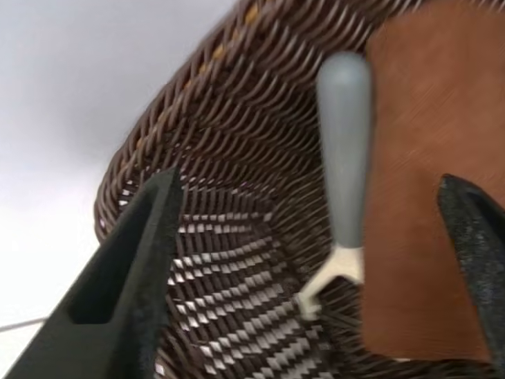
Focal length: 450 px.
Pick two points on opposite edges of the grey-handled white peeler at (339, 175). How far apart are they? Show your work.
Actual size ≈ 11.4 cm
Opposite edges: (330, 281), (351, 52)
Apparent size = √((351 − 330)² + (281 − 52)²) = 230 px
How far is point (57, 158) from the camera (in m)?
0.24
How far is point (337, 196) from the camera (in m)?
0.20
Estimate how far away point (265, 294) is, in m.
0.26
